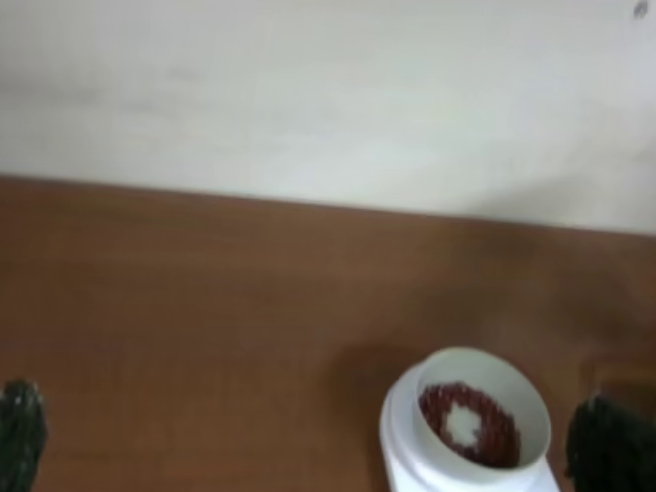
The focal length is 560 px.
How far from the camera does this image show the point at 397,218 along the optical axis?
79.5 cm

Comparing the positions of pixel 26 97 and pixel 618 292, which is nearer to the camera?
pixel 26 97

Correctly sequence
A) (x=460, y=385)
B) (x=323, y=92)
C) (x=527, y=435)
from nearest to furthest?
(x=527, y=435) < (x=460, y=385) < (x=323, y=92)

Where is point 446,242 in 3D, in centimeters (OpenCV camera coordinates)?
(16.2, -0.6, 77.5)

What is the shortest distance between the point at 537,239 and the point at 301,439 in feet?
1.600

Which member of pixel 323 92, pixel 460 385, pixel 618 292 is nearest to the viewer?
pixel 460 385

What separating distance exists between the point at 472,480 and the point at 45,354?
0.398 m

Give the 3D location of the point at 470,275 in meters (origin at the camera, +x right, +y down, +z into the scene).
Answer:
(0.185, 0.037, 0.734)

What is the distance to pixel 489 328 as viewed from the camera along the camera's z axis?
0.668m

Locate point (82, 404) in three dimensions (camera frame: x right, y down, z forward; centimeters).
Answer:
(-21.9, 14.1, 50.0)

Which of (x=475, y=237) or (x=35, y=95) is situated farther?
(x=475, y=237)

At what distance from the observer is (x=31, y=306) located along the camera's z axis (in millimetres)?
564

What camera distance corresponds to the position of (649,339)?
0.708m

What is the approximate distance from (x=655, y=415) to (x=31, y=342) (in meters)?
0.653

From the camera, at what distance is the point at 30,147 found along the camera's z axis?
2.296 feet

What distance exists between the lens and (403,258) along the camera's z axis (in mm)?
732

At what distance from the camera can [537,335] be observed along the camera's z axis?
0.675m

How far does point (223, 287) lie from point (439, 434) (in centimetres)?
28.1

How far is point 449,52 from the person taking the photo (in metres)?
0.671

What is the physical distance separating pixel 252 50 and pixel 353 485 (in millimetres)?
475

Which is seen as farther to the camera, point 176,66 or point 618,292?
point 618,292

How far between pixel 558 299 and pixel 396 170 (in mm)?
272

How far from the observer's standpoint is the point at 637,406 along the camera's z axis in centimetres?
62.3
